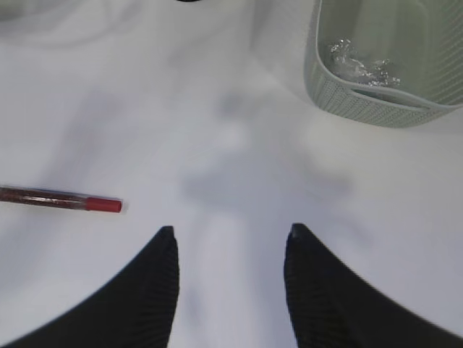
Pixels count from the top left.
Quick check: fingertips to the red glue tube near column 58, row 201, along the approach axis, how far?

Around 213 mm.

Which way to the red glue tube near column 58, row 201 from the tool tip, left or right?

Left.

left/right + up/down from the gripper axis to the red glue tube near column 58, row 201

166 mm to the left and 111 mm down.

